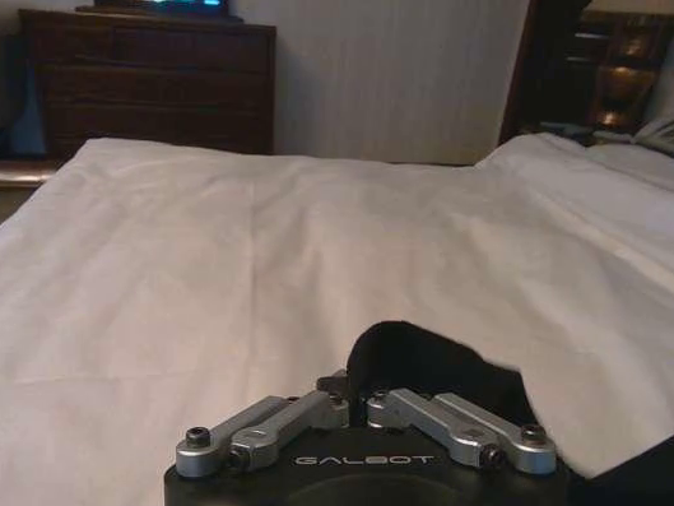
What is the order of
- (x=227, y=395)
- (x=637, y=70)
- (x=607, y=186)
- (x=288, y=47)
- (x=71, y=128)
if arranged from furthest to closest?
(x=288, y=47)
(x=71, y=128)
(x=637, y=70)
(x=607, y=186)
(x=227, y=395)

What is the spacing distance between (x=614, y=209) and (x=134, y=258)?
0.877m

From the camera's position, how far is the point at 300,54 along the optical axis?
9.733ft

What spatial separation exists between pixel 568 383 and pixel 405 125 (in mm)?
2918

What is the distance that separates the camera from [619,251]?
895mm

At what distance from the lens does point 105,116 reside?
8.106 ft

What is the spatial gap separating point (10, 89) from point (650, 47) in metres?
2.881

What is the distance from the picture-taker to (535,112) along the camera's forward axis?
3206 millimetres

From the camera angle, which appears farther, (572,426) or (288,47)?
(288,47)

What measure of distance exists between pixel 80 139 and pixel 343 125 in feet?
4.973

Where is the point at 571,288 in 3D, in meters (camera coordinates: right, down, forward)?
(0.316, 0.049, 0.684)

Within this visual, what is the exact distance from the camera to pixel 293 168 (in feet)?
3.781

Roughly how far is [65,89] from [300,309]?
234.6cm

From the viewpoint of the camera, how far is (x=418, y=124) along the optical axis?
10.758 ft

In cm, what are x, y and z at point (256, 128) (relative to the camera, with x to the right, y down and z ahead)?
(-41.9, -64.9, 262.4)

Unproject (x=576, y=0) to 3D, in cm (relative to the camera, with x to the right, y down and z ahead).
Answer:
(135.1, -142.5, 290.4)

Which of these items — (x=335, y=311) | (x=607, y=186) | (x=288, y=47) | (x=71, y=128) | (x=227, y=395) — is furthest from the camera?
(x=288, y=47)

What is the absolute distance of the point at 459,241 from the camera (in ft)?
2.754

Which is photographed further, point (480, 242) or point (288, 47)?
point (288, 47)

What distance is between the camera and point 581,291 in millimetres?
674

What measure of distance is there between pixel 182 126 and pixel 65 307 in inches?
85.29

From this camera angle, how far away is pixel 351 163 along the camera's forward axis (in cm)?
126.5

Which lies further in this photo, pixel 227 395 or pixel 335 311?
pixel 335 311
